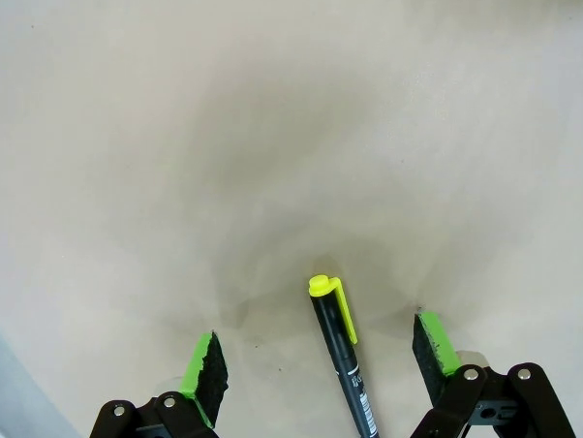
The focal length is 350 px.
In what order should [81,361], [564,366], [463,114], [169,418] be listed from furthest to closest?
[81,361] > [564,366] > [463,114] > [169,418]

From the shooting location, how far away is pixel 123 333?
0.561 feet

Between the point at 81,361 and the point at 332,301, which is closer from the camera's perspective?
the point at 332,301

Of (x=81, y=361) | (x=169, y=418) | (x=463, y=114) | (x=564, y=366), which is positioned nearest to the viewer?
(x=169, y=418)

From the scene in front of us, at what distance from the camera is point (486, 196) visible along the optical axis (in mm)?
128

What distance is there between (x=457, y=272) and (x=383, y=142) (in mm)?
64

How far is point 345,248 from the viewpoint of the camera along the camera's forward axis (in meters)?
0.141

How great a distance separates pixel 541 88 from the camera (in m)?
0.111

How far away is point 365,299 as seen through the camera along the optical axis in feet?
0.481

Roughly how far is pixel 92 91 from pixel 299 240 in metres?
0.116

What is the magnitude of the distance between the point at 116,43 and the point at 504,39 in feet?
0.534

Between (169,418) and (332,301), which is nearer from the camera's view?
(169,418)

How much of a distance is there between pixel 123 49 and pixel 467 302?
18.9 cm

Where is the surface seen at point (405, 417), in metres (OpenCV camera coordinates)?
(0.063, 0.109, 0.165)

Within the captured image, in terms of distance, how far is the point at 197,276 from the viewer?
0.504 feet

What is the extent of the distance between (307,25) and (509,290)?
143 millimetres

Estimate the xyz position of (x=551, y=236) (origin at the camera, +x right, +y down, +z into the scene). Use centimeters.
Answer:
(11.8, 0.8, 12.8)

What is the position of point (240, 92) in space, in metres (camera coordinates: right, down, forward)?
(-0.020, -0.049, 0.128)

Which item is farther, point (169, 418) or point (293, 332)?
point (293, 332)

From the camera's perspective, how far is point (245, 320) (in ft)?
0.515

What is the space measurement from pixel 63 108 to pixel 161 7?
68 millimetres

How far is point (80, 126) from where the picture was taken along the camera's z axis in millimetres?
140

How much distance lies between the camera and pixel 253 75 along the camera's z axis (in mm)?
126
